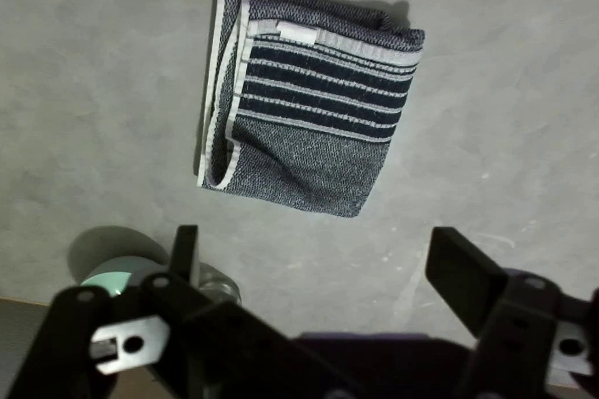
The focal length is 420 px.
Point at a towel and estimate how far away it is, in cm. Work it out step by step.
Location: (315, 59)
Edge pixels: (207, 83), (398, 121)
Size in pixels = sqrt((398 - 207)^2 + (121 - 83)^2) = 195 px
Physical size ≈ 21.4 cm
Depth = focal length * physical size / size in pixels = 420 * 21.4 / 195 = 46.1 cm
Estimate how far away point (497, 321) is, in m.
0.09
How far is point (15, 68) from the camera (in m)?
0.49
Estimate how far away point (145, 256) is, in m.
0.64
